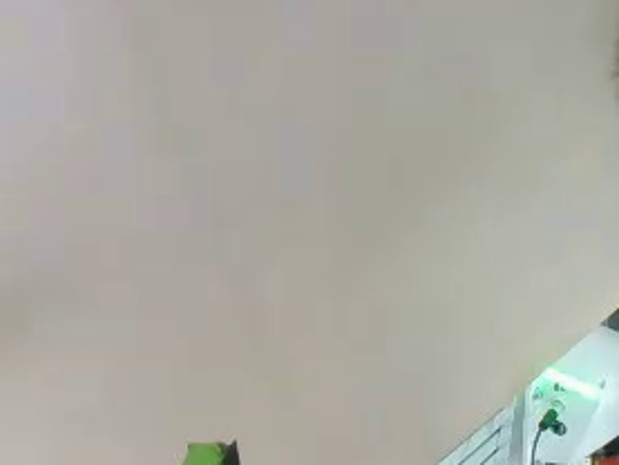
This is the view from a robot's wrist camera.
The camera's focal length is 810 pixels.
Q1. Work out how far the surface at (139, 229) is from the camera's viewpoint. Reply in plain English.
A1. Looking through the camera, the surface at (139, 229) is about 25.1 centimeters away.

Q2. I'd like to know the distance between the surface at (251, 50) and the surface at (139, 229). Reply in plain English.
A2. The segment joining the surface at (251, 50) and the surface at (139, 229) has a length of 7.1 centimeters.

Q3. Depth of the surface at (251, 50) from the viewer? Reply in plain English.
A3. The surface at (251, 50) has a depth from the camera of 27.1 centimeters.

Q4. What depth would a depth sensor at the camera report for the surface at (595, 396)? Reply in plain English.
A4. The range from the camera to the surface at (595, 396) is 92.8 centimeters.

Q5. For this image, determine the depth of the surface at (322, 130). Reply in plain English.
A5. The z-distance from the camera to the surface at (322, 130) is 31.0 centimeters.

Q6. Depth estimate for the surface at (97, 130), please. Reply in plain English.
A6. From where the picture was taken, the surface at (97, 130) is about 23.1 centimeters away.

